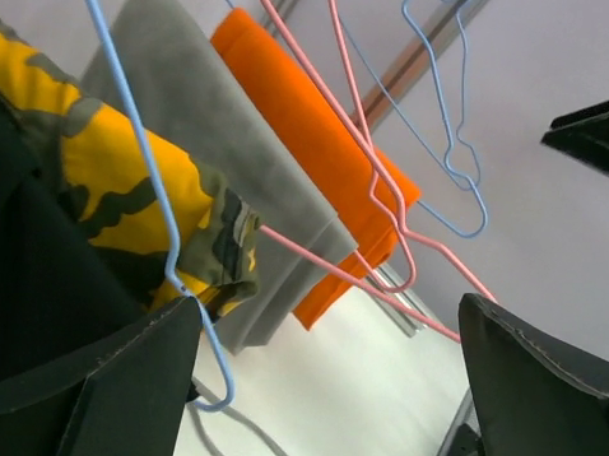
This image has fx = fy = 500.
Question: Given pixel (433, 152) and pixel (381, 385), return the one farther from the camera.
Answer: I think pixel (433, 152).

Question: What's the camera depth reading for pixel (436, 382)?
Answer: Pixel (436, 382) sits about 79 centimetres away.

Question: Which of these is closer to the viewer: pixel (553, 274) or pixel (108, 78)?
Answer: pixel (108, 78)

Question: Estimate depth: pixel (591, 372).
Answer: 8 centimetres from the camera.

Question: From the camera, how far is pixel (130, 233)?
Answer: It's roughly 32 centimetres from the lens.

